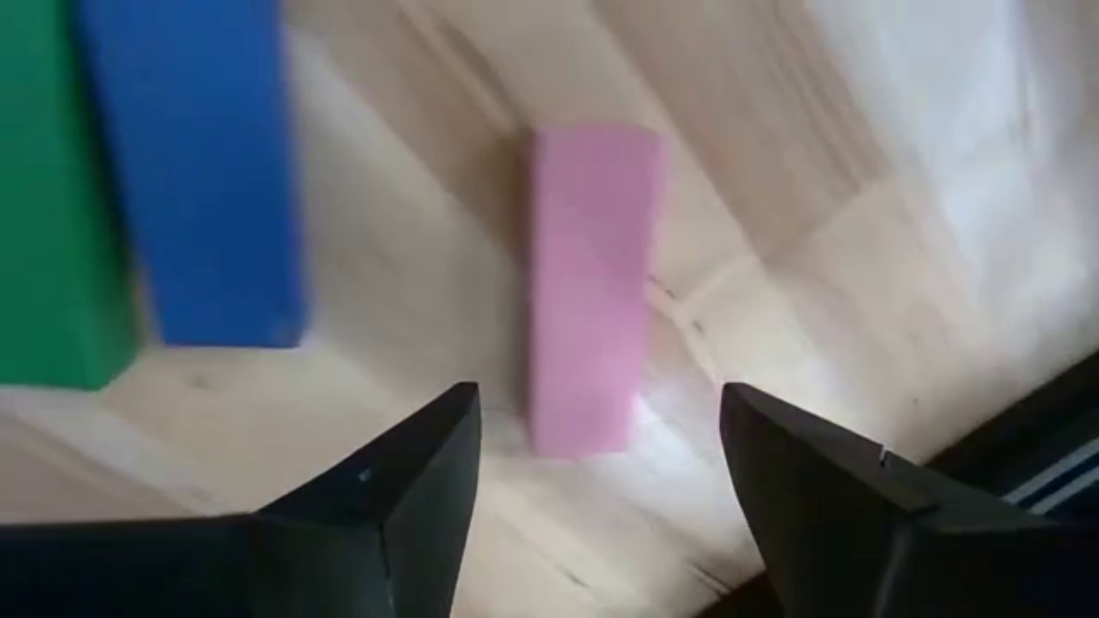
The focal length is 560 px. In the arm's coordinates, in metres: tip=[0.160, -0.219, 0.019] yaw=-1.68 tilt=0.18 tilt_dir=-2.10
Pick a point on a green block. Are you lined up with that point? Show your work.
Green block: pixel (66, 311)
Where the gripper would land: (585, 332)
Offset right in the picture ~ -0.104 m
Offset up in the picture ~ 0.018 m
Picture right, in the arm's axes = (cos(yaw), sin(yaw)) = (cos(-1.68), sin(-1.68)) = (-0.109, -0.994)
Picture up, in the arm's axes = (-sin(yaw), cos(yaw)) = (0.994, -0.109)
Move = offset right * picture right + offset up * picture up = -0.104 * (-0.109, -0.994) + 0.018 * (0.994, -0.109) = (0.029, 0.101) m
Target = tip + move = (0.160, -0.219) + (0.029, 0.101) = (0.189, -0.118) m
Distance to move = sqrt(0.029**2 + 0.101**2) = 0.105 m
Lined up (within 0.02 m)? 0.105 >= 0.02, so no
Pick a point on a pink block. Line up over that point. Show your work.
Pink block: pixel (601, 162)
Where the gripper would land: (585, 332)
Offset right in the picture ~ 0.002 m
Offset up in the picture ~ 0.042 m
Picture right, in the arm's axes = (cos(yaw), sin(yaw)) = (cos(-1.68), sin(-1.68)) = (-0.109, -0.994)
Picture up, in the arm's axes = (-sin(yaw), cos(yaw)) = (0.994, -0.109)
Move = offset right * picture right + offset up * picture up = 0.002 * (-0.109, -0.994) + 0.042 * (0.994, -0.109) = (0.042, -0.007) m
Target = tip + move = (0.160, -0.219) + (0.042, -0.007) = (0.202, -0.226) m
Distance to move = sqrt(0.042**2 + (-0.007)**2) = 0.043 m
Already lined up (within 0.02 m)? 0.043 >= 0.02, so no
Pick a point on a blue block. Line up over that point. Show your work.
Blue block: pixel (184, 54)
Where the gripper would land: (585, 332)
Offset right in the picture ~ -0.070 m
Offset up in the picture ~ 0.063 m
Picture right, in the arm's axes = (cos(yaw), sin(yaw)) = (cos(-1.68), sin(-1.68)) = (-0.109, -0.994)
Picture up, in the arm's axes = (-sin(yaw), cos(yaw)) = (0.994, -0.109)
Move = offset right * picture right + offset up * picture up = -0.070 * (-0.109, -0.994) + 0.063 * (0.994, -0.109) = (0.070, 0.063) m
Target = tip + move = (0.160, -0.219) + (0.070, 0.063) = (0.230, -0.156) m
Distance to move = sqrt(0.070**2 + 0.063**2) = 0.094 m
Already lined up (within 0.02 m)? 0.094 >= 0.02, so no
